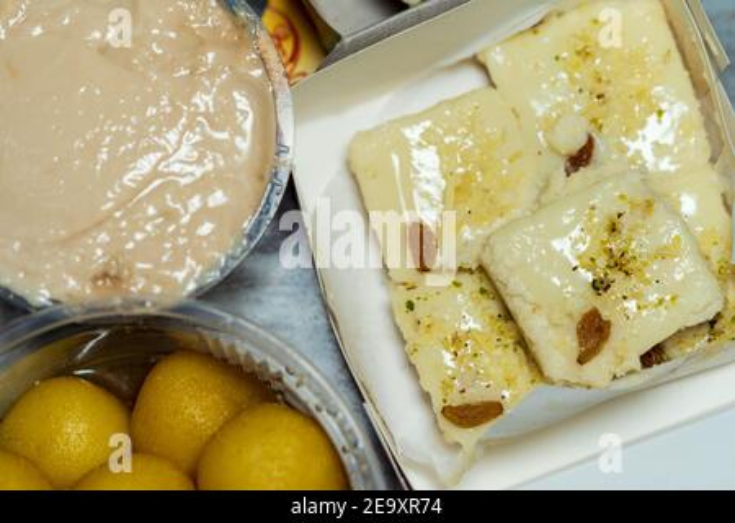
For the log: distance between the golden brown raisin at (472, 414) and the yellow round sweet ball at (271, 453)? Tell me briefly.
approx 67 mm

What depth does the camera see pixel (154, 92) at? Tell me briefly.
Estimated at 413 mm.

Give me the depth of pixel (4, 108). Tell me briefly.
About 409 mm.

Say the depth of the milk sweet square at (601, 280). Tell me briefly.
The depth is 423 mm.

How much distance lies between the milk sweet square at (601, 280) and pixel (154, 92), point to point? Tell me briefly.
Roughly 121 mm.

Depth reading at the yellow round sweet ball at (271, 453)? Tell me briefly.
That's 372 mm.

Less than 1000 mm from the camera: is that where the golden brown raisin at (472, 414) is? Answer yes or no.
yes

